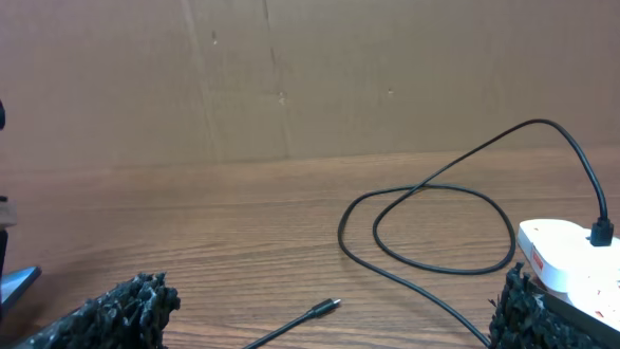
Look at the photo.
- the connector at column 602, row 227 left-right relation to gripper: right
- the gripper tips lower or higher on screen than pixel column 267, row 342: higher
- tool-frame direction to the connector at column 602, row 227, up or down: down
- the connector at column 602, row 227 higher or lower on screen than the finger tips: higher
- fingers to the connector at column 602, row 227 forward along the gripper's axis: 164 millimeters
